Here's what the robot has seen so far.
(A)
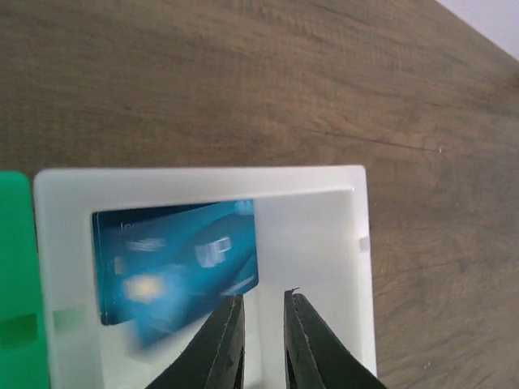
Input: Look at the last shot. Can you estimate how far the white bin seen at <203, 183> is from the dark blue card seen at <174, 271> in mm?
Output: 79 mm
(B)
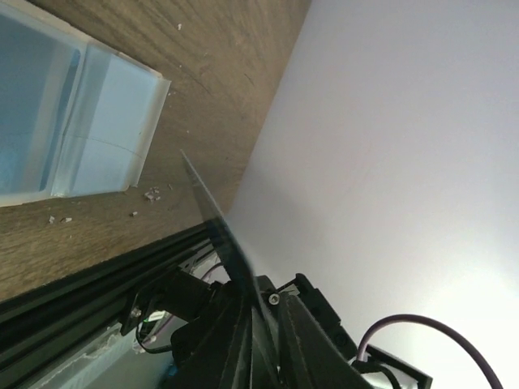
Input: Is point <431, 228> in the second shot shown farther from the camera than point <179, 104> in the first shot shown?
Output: Yes
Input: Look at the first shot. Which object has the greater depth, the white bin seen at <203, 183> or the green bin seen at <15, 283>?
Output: The white bin
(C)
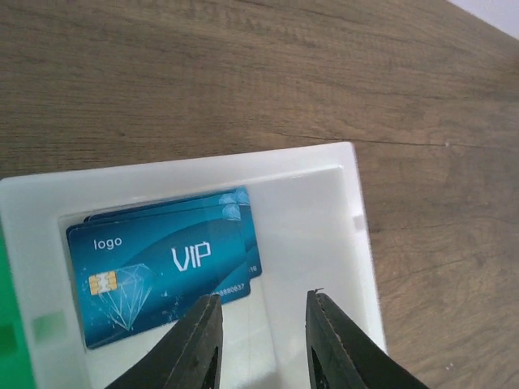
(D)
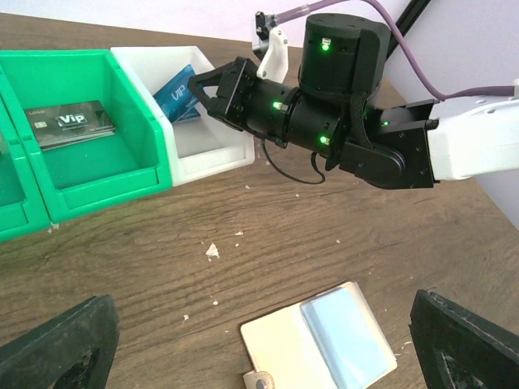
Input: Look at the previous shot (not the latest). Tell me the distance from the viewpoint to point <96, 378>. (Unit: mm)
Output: 142 mm
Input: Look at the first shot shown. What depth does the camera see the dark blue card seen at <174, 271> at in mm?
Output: 159 mm
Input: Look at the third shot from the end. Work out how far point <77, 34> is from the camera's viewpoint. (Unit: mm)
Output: 175 mm
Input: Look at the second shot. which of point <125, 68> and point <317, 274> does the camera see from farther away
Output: Point <317, 274>
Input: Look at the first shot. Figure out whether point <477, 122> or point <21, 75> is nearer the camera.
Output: Point <21, 75>
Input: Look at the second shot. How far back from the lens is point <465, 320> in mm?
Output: 695 mm
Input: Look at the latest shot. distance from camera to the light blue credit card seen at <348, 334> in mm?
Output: 348 mm
